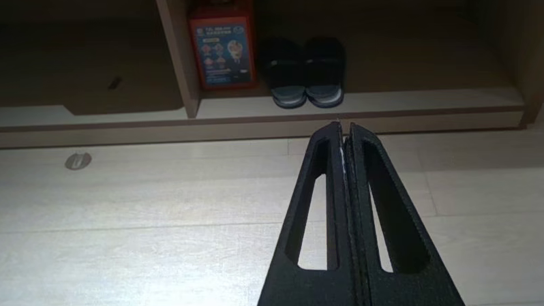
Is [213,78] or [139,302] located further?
[213,78]

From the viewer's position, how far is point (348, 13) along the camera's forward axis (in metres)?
1.344

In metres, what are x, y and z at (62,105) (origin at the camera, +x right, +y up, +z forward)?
(-0.508, 0.115, 1.117)

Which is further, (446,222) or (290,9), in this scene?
(290,9)

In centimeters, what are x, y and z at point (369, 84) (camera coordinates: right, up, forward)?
(24.6, 17.4, 109.8)

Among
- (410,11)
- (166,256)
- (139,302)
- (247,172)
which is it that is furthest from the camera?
(410,11)

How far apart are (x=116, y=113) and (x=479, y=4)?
1.035m

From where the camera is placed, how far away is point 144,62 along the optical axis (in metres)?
1.217

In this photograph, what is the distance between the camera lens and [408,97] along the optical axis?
1.053 meters

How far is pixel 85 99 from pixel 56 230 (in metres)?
0.347

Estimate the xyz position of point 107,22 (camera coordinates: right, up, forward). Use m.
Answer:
(-0.496, 0.396, 1.383)

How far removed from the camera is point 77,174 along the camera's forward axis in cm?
104.7

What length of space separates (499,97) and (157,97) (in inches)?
32.66

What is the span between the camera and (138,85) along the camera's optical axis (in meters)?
1.151

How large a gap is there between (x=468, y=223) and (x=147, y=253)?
0.644 metres

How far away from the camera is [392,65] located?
3.776 ft

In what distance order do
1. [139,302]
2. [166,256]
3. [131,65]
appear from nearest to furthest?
[139,302]
[166,256]
[131,65]

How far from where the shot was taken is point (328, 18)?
4.369 ft

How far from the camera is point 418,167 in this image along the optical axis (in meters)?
0.991

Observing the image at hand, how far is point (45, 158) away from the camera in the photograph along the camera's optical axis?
3.580ft

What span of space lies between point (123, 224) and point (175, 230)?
11.4 centimetres

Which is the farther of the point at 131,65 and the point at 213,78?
the point at 131,65

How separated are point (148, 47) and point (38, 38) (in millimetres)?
350
